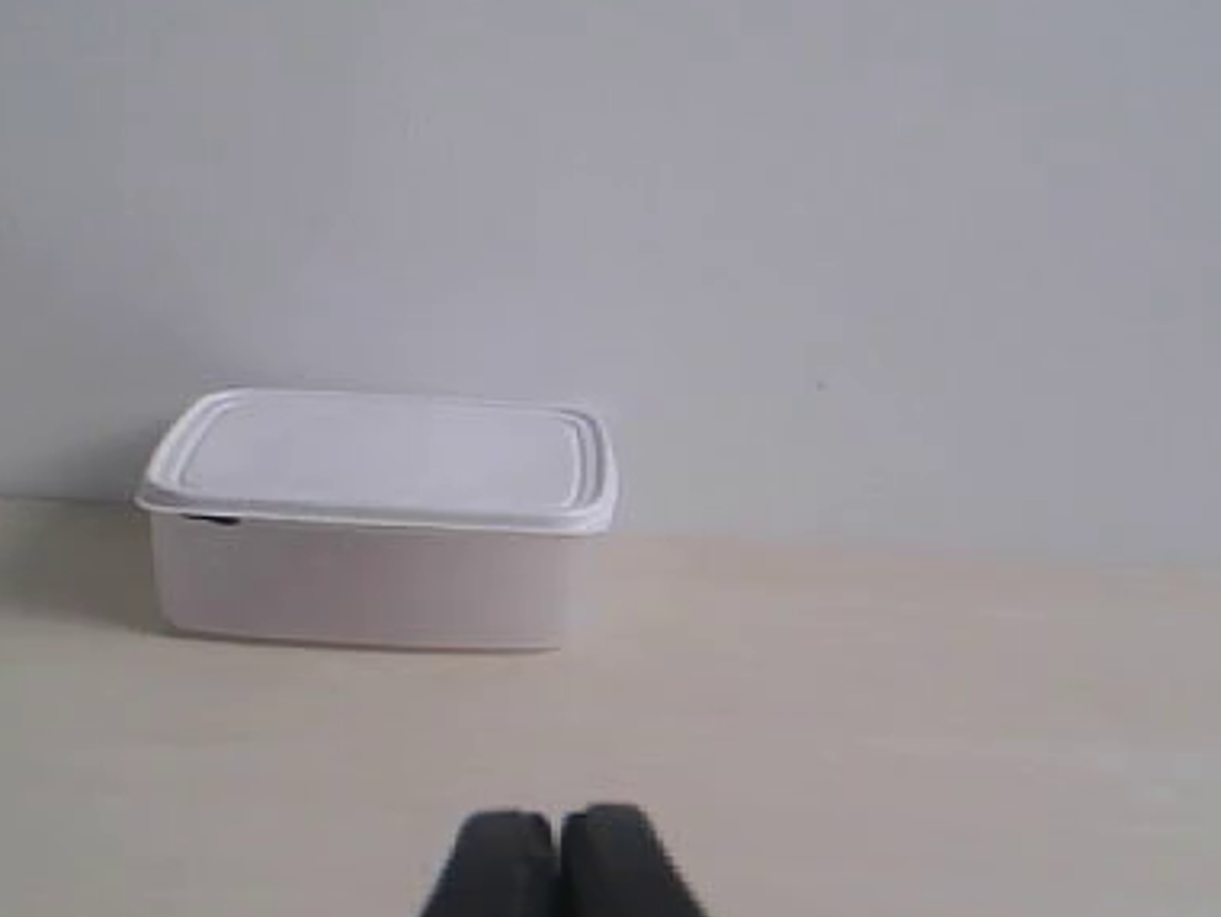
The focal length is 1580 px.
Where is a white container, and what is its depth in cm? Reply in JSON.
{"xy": [318, 517], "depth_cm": 60.2}
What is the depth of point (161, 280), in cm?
70.8
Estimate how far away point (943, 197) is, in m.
0.672
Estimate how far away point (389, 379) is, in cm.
72.3
